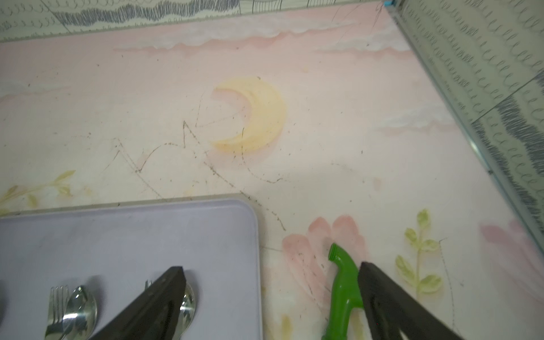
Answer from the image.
offset from gripper axis to the spoon seen at 80,315 - 212 mm left; 146 mm down
the matching fork seen at 59,294 left-right relation to gripper - left
the matching fork seen at 59,294 height off gripper centerline, wrist view - 140 mm down
